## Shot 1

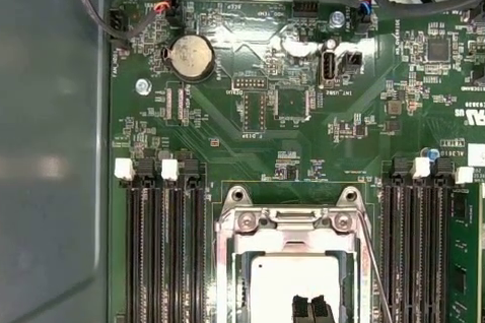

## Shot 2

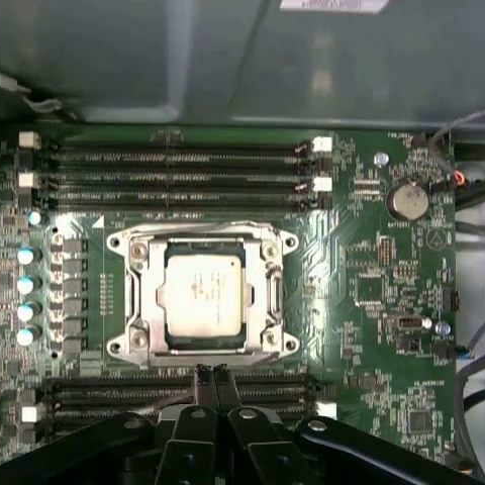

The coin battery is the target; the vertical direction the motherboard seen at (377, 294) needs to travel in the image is up.
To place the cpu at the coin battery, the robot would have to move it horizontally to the right in the image.
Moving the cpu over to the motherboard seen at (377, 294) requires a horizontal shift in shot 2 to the right.
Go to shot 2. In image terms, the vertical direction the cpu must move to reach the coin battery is up.
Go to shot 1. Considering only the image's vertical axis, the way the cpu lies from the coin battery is down.
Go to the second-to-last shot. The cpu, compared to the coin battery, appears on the right side in the image.
